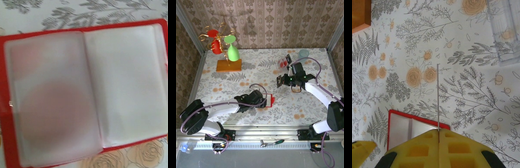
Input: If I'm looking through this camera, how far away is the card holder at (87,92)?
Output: around 138mm
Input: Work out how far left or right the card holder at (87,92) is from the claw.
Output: right by 4mm
